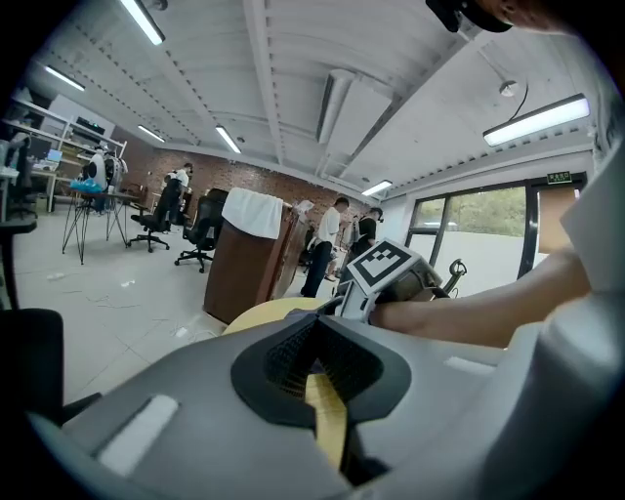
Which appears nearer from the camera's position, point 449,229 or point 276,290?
point 276,290

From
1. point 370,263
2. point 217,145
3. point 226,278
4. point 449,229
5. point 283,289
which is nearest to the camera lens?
point 370,263

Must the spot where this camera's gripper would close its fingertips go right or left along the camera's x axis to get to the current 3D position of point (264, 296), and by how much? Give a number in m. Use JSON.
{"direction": "left", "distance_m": 0.369}

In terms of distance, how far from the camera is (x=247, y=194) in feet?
2.591

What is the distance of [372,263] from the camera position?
0.509 feet

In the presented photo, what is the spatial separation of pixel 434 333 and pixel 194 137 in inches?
237.37

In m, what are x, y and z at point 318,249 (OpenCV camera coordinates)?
(0.066, 0.058, 1.939)

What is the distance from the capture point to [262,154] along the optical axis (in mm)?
3903

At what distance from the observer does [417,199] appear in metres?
3.199

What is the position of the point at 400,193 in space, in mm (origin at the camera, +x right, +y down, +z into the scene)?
(2285, -1351, 3427)

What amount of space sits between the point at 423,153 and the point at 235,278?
3.216 meters

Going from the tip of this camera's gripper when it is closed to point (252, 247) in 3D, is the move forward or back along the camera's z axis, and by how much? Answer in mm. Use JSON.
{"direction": "forward", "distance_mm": 723}

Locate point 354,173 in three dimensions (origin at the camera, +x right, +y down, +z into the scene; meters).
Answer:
(1.079, -1.892, 3.570)

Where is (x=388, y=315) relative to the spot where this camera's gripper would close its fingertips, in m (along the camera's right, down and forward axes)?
(0.062, 0.014, 0.013)

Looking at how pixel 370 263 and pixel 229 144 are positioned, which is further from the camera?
pixel 229 144

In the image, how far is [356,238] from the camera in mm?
2256

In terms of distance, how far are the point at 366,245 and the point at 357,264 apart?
213.5 centimetres

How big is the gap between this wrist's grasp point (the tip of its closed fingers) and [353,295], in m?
0.050

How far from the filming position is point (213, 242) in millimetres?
1859

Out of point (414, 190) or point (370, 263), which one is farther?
point (414, 190)

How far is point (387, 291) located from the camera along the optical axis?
0.415 ft

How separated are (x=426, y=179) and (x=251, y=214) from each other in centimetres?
349.5

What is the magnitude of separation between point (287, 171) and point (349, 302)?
181.43 inches

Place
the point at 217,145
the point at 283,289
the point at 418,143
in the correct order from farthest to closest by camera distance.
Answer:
the point at 217,145, the point at 418,143, the point at 283,289

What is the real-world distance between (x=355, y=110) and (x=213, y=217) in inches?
89.45

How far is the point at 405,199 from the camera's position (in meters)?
3.309

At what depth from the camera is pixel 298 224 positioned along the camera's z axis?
118.4 centimetres
